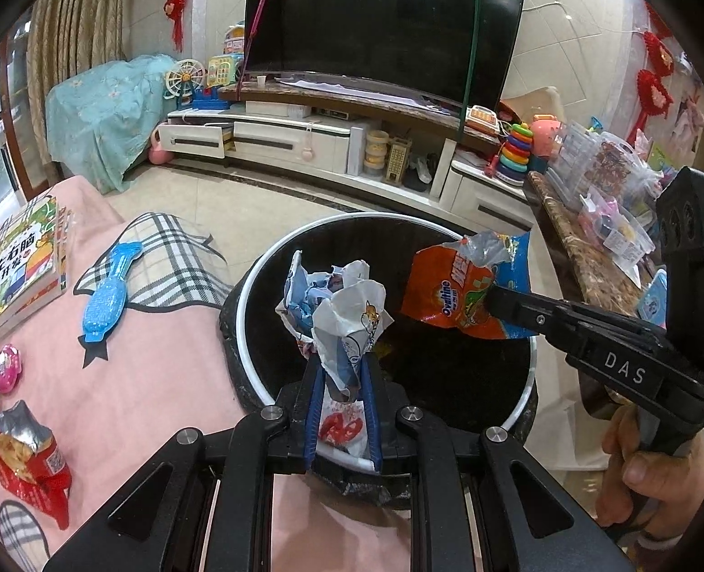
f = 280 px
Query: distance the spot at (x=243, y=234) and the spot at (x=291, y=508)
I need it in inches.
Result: 39.2 inches
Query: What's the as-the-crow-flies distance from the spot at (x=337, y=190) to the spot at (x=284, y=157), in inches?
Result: 11.2 inches
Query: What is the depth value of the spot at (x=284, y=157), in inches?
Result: 44.3 inches
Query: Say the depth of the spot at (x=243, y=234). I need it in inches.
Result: 38.5 inches
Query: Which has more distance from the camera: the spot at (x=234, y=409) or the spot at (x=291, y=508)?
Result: the spot at (x=234, y=409)
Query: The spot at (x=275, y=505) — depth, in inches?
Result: 4.2 inches
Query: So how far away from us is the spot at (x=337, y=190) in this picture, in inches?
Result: 46.5 inches
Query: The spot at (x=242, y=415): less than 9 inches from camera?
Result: yes
